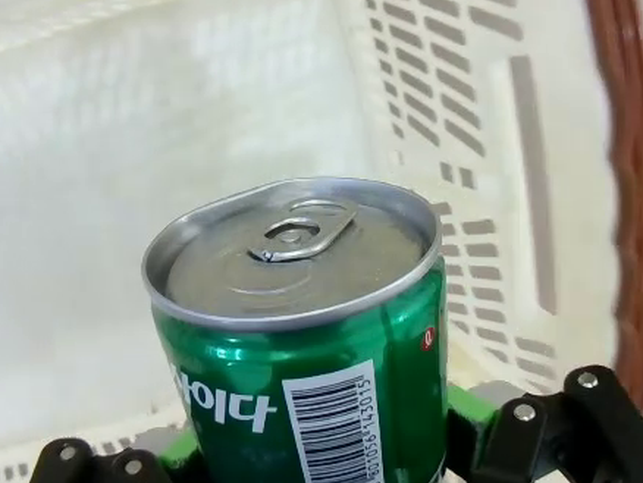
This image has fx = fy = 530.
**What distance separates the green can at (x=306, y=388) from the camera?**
Close to 8.6cm.

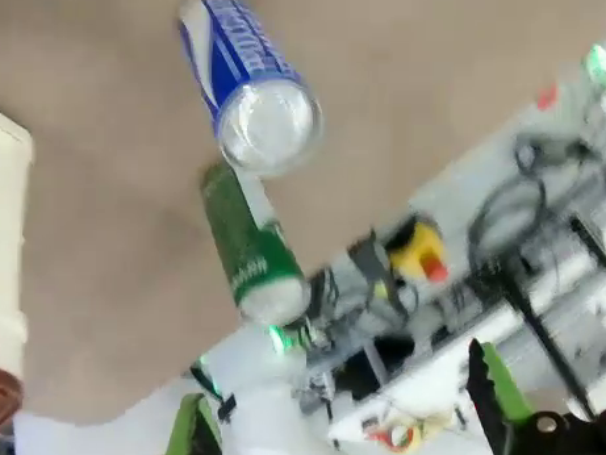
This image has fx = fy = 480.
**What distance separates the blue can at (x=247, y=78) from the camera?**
Close to 20.0cm.

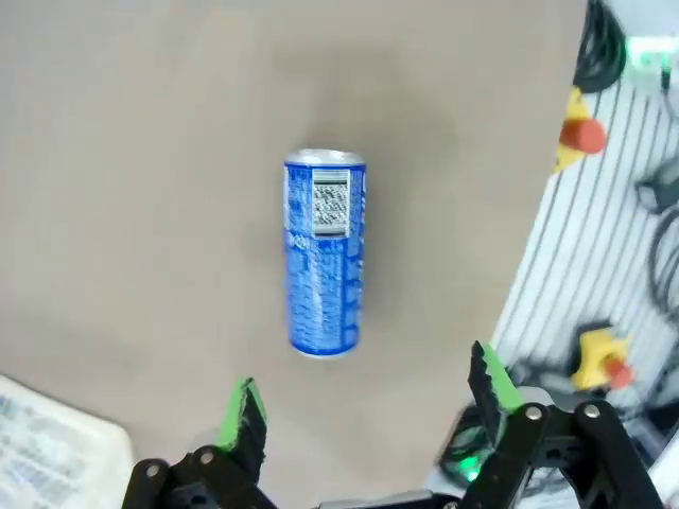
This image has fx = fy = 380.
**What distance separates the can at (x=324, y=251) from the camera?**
Close to 23.0cm.

